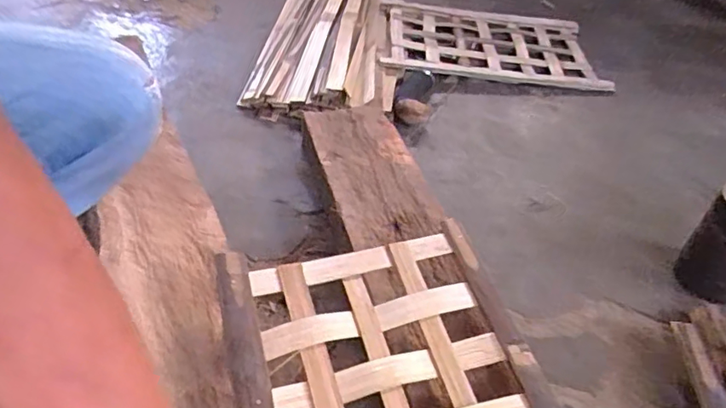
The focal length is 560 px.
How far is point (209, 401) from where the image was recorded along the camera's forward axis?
0.432m

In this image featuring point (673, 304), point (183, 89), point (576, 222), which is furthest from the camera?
point (183, 89)

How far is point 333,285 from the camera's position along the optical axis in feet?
1.602

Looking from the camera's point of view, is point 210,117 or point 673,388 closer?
point 673,388

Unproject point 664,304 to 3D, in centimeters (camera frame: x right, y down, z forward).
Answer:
(30.3, 10.1, 56.3)

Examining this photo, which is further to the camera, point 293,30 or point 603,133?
point 293,30

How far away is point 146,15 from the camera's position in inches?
39.38

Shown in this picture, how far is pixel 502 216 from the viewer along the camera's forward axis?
66.6 cm

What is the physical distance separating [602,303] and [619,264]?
2.48 inches

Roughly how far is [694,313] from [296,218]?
1.379ft

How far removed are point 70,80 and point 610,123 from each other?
671mm

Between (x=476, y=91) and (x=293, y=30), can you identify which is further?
(x=293, y=30)

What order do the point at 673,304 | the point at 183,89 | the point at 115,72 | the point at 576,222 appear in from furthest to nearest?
the point at 183,89 → the point at 576,222 → the point at 673,304 → the point at 115,72

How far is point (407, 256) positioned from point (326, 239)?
12.0cm

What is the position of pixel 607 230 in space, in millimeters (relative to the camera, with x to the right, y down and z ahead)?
(282, 30, 646)

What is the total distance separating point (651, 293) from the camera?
0.574 m

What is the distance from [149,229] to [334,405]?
265mm

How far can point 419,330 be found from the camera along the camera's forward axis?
0.468m

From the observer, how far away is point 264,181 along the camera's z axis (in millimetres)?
685

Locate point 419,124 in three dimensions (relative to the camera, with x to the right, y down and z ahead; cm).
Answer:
(7.8, -10.9, 77.3)

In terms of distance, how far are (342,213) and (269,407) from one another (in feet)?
0.788

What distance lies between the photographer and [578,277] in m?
0.593

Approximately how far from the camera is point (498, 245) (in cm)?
63.6
